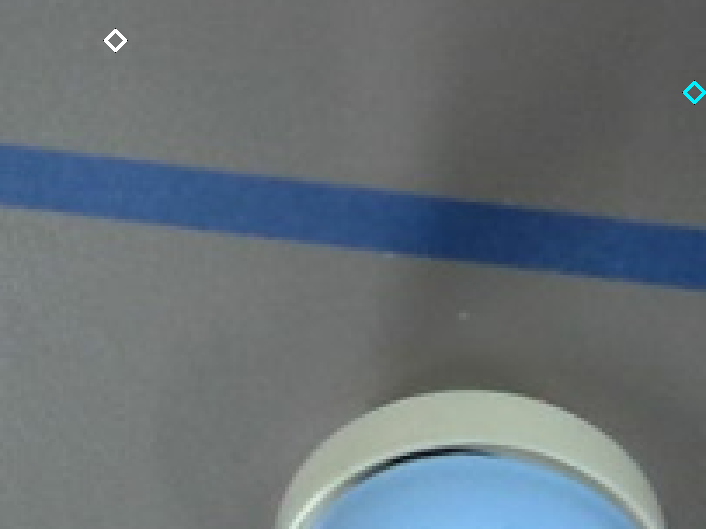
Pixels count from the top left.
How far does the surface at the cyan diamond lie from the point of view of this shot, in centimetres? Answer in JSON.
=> {"value_cm": 16.2}
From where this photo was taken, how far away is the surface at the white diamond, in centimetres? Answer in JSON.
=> {"value_cm": 16.9}
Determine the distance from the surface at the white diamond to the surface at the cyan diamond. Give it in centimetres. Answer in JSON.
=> {"value_cm": 7.6}
